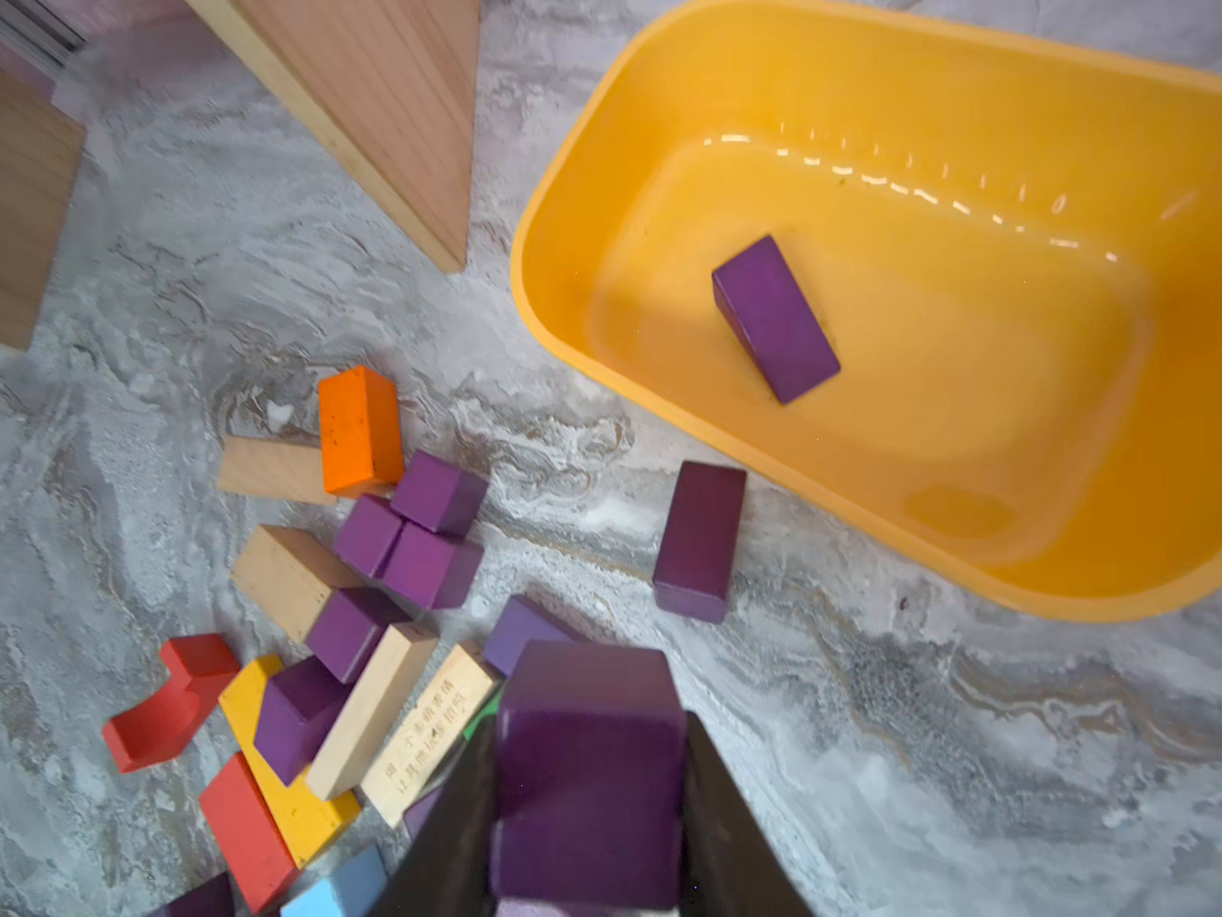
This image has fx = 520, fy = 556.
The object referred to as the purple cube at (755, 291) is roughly six centimetres long.
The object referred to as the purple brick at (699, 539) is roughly six centimetres long.
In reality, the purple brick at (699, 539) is three centimetres wide.
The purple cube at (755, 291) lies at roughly twenty-three centimetres from the camera.
